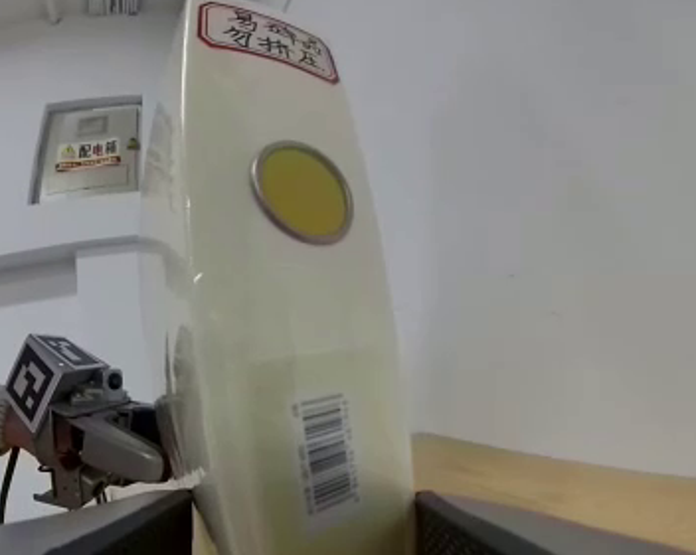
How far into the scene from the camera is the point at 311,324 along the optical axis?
8.6cm

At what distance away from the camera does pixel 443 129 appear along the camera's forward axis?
468mm

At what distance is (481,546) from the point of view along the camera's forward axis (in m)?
0.056

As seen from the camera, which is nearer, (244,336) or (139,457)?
(244,336)

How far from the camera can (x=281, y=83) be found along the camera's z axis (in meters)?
0.106

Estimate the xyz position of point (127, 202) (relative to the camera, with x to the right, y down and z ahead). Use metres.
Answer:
(-0.799, -0.315, 0.942)

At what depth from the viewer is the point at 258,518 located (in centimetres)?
6.0

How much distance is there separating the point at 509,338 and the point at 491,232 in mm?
147

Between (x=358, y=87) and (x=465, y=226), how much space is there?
40.9 centimetres

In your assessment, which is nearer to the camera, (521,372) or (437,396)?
(521,372)

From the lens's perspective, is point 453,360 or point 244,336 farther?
point 453,360

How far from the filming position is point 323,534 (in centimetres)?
6.6

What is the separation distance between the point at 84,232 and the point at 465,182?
116.2 centimetres

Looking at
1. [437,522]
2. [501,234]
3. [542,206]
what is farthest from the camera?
[501,234]

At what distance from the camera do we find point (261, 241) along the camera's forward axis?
0.085m

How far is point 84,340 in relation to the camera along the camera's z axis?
769 millimetres

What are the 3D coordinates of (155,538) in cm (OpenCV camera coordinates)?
(-5.6, 7.6, 5.6)

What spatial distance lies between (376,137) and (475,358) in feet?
1.485

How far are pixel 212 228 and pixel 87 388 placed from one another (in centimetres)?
24.9

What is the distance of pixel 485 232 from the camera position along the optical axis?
1.377 feet

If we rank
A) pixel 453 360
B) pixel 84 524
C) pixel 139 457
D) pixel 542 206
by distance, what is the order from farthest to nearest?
pixel 453 360
pixel 542 206
pixel 139 457
pixel 84 524

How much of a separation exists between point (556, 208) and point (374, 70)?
0.458m

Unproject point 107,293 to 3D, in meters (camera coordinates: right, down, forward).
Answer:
(-0.832, 0.022, 0.851)
